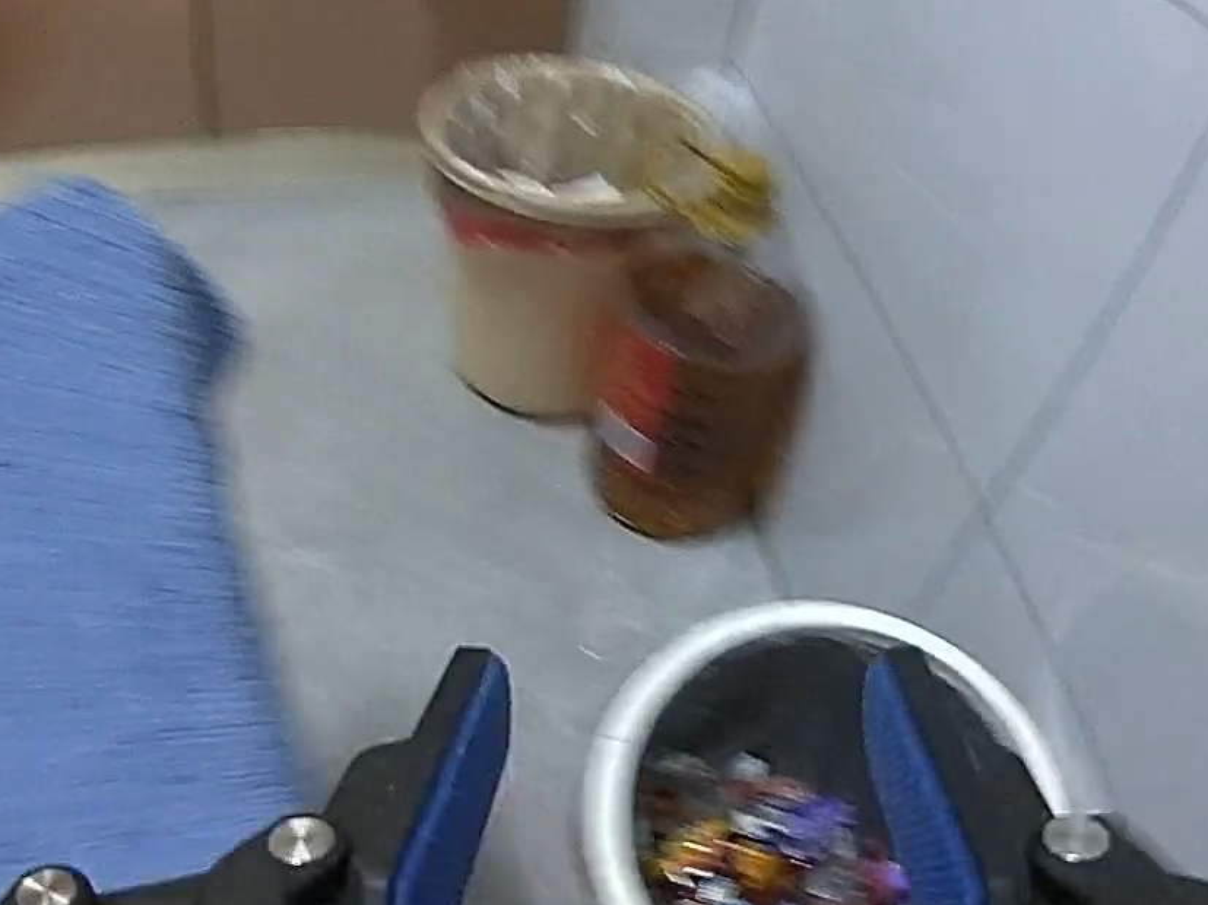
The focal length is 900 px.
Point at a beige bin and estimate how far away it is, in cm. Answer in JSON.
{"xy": [542, 151], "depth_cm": 86.4}
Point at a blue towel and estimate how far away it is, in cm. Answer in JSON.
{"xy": [8, 572], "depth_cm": 18.5}
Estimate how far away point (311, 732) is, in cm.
62.3
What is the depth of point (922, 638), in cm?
47.8
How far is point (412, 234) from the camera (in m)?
1.06
